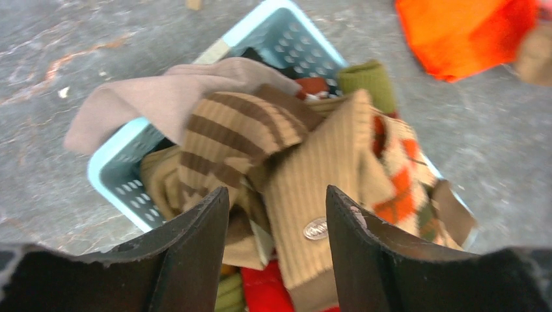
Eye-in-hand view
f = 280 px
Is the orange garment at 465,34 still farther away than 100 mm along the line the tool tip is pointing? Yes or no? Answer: yes
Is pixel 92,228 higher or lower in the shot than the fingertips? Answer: lower
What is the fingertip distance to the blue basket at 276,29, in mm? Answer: ~178 mm
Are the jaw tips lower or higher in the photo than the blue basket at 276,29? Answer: lower
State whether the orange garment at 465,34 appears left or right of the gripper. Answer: right
